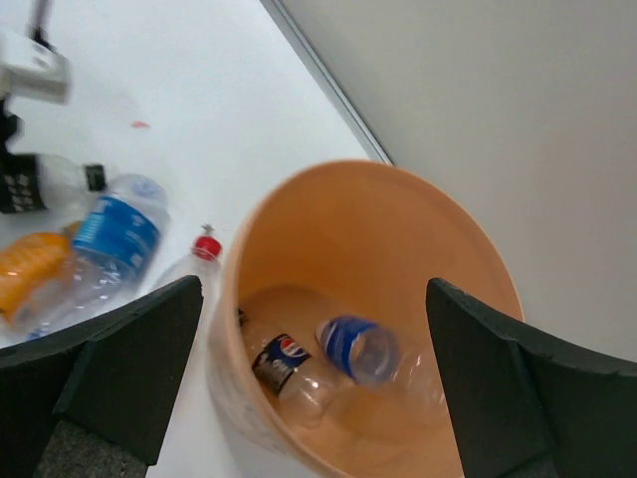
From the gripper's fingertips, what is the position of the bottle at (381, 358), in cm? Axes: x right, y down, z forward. [6.5, 11.5, 27.7]
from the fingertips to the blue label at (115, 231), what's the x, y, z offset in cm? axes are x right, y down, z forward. [-21.0, -2.4, 24.7]
